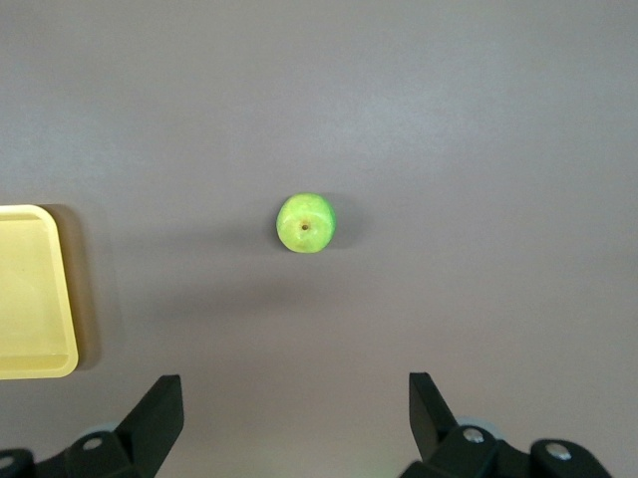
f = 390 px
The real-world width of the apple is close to 7.7 cm.
